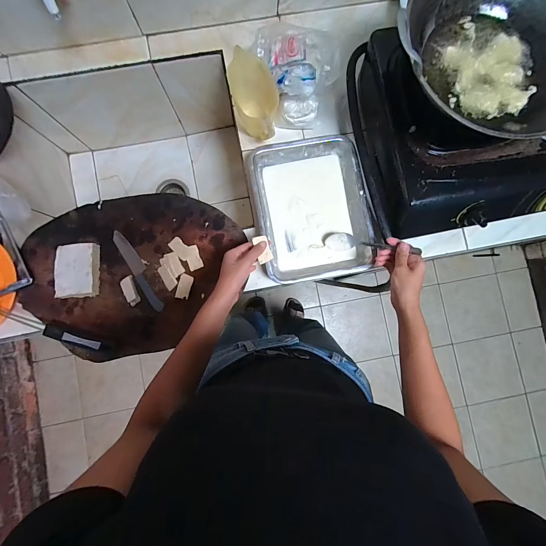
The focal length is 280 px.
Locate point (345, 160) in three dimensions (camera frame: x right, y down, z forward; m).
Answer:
(0.151, -0.233, 0.578)

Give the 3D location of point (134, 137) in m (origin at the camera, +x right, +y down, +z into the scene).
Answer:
(-0.426, -0.415, 0.855)

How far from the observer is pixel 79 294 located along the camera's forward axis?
1.679 ft

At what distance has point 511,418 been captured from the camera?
1.32 m

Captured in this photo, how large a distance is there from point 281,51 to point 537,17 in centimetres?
43.6

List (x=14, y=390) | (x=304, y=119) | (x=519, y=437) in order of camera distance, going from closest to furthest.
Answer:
(x=304, y=119) < (x=14, y=390) < (x=519, y=437)

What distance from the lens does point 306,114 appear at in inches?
22.02

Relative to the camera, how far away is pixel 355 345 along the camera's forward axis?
135.5cm

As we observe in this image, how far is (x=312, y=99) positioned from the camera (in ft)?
1.82

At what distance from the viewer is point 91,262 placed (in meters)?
0.53

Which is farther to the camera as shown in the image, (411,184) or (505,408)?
(505,408)

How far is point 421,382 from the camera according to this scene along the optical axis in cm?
42.0

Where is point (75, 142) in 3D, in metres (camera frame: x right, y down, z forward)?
(-0.567, -0.374, 0.801)

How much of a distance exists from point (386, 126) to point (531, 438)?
5.502 ft

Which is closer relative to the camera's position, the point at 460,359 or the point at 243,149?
the point at 243,149

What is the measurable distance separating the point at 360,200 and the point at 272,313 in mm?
857

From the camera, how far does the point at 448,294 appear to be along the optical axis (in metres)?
1.34

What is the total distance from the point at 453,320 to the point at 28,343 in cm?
195.7

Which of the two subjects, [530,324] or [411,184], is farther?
[530,324]

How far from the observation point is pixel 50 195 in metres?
0.73

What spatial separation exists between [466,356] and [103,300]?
1.51 m

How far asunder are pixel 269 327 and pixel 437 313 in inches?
32.90

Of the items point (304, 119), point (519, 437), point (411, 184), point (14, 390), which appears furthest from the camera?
point (519, 437)
